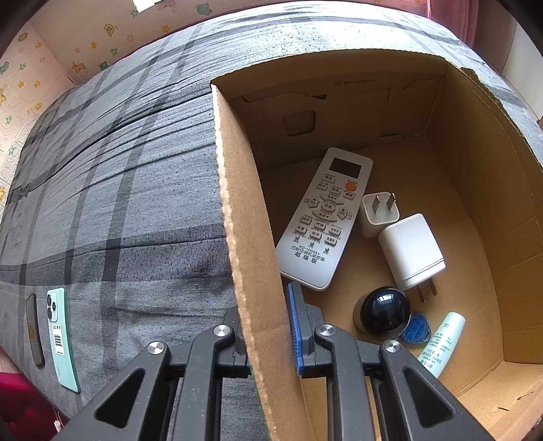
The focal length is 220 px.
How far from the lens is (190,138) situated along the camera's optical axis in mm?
260

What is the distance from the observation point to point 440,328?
4.58 inches

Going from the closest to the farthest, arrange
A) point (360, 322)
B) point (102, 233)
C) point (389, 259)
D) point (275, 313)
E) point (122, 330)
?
1. point (275, 313)
2. point (360, 322)
3. point (389, 259)
4. point (122, 330)
5. point (102, 233)

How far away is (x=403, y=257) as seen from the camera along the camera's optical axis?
0.135 meters

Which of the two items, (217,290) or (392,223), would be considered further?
(217,290)

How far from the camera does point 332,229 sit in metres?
0.157

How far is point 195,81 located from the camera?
0.331 meters

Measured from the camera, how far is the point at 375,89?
14.6cm

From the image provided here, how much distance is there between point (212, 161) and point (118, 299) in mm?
189

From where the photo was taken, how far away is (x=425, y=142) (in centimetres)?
19.7

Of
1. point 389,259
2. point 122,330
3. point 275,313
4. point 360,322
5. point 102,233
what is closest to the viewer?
point 275,313

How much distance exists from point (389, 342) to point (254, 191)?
95 mm

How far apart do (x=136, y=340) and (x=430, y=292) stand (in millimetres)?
280

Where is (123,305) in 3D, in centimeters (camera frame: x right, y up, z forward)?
(-15.8, -8.8, 17.8)

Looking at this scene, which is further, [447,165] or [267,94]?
[447,165]

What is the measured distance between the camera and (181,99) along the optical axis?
1.025 feet

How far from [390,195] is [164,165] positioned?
0.834 ft

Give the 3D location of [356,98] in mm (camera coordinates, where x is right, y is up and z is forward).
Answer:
(72, 106, 155)

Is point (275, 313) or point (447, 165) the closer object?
point (275, 313)

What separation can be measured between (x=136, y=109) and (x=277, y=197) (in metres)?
0.371

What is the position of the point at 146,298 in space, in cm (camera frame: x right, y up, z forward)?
(-12.3, -7.5, 17.9)

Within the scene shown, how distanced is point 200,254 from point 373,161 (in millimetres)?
192

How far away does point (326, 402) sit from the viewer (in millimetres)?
123
